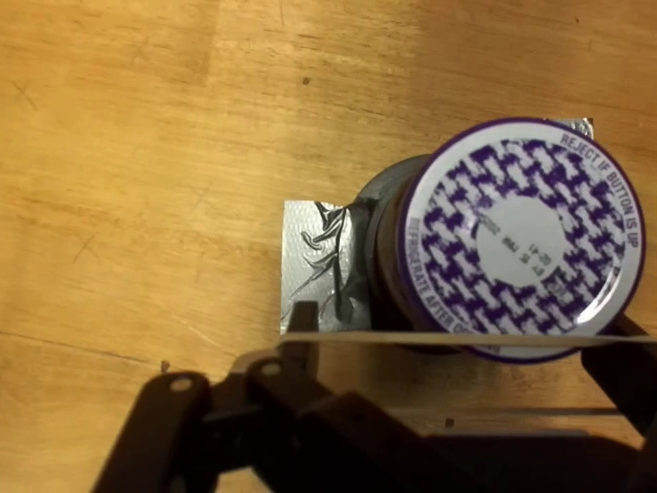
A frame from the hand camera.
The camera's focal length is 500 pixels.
estimated depth of the point at (514, 48) (meters):
0.267
direct distance the point at (642, 135)–the point at (644, 279) (meters):
0.078
depth order the point at (156, 399) vs the point at (644, 279) - farther:
point at (644, 279)
viewer distance to the point at (259, 413) (meters):
0.107
